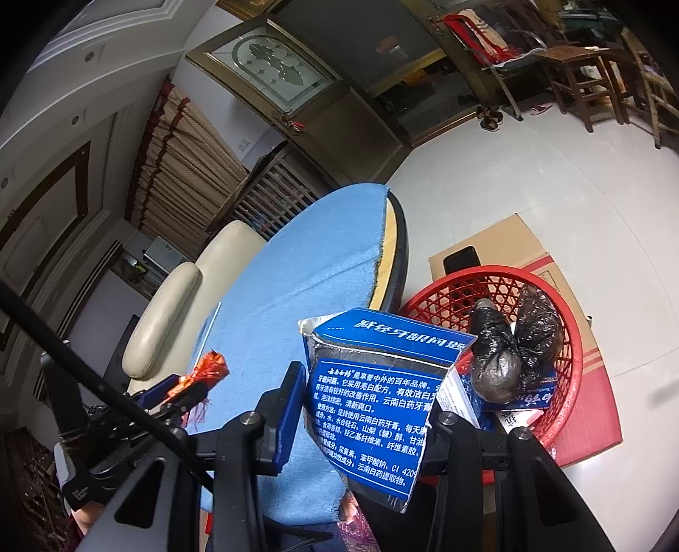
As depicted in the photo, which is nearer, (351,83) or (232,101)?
(351,83)

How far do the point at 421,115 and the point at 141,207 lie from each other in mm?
4482

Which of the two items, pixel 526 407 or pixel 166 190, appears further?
pixel 166 190

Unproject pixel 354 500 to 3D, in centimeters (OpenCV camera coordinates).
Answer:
(1.0, 18.5, 19.0)

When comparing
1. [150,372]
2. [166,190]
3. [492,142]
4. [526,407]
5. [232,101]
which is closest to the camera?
[526,407]

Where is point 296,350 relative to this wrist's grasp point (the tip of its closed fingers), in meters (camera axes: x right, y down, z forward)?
(-0.073, 0.042, 0.265)

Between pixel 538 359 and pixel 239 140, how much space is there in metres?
3.275

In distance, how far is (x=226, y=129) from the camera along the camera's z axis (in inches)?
92.62

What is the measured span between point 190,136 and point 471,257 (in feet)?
11.322

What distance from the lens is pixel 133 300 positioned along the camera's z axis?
3526mm

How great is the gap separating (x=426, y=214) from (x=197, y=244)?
3878 mm

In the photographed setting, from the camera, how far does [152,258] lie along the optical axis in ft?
12.153

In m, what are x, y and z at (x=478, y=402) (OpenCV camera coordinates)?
(0.145, 0.110, 0.238)

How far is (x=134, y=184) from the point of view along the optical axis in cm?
297.4

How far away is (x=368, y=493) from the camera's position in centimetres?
7.6

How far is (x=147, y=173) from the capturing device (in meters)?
2.797

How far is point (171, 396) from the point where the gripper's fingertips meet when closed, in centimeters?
20.2

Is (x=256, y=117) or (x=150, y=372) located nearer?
(x=150, y=372)

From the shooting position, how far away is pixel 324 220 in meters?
0.666

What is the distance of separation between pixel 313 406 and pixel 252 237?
49.73 inches

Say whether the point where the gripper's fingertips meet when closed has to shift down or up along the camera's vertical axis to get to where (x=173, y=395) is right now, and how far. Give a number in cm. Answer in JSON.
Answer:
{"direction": "down", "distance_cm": 6.0}

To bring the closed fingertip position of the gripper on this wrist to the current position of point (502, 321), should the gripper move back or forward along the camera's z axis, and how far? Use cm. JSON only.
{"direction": "forward", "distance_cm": 10.7}

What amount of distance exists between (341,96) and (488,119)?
1.252 m

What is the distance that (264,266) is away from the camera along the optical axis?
2.680 ft

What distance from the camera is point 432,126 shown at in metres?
2.196

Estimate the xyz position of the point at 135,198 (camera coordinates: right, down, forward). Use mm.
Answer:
(-3569, -1734, 3205)

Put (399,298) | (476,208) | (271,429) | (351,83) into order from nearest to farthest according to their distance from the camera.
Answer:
(271,429) < (399,298) < (476,208) < (351,83)
